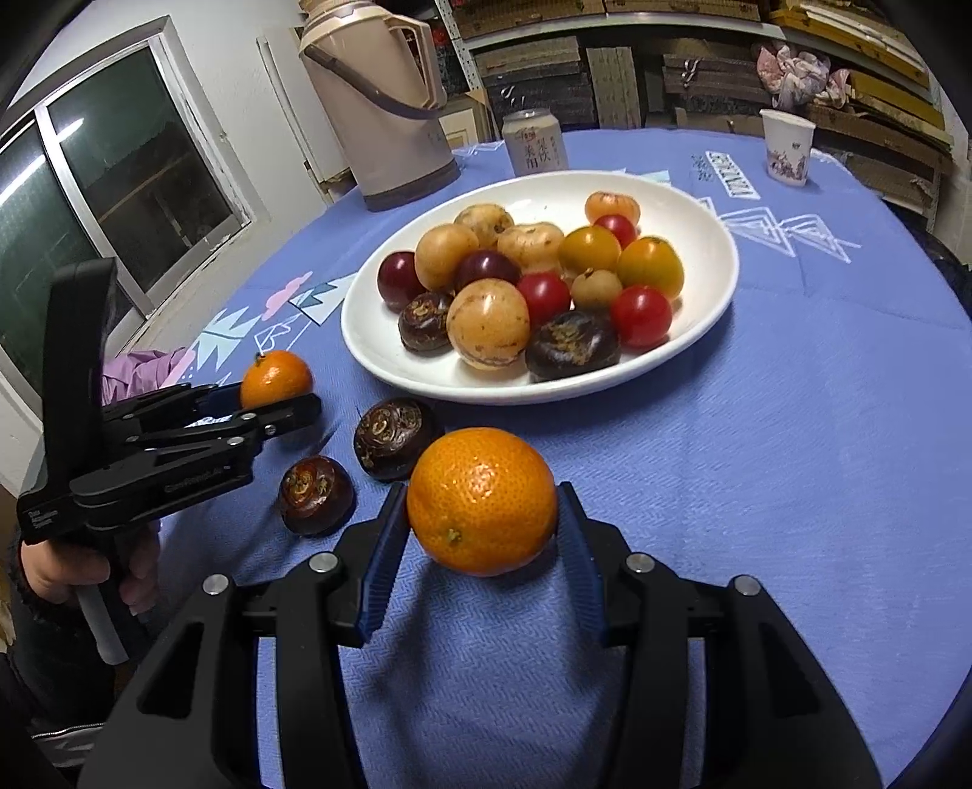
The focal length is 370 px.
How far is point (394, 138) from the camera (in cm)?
40.4
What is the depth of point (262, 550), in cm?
16.8
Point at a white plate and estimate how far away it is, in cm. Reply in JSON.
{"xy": [554, 198], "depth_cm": 29.2}
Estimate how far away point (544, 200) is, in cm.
29.6
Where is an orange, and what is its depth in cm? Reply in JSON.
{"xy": [480, 502], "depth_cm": 9.7}
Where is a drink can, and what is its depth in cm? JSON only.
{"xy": [531, 132], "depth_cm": 31.5}
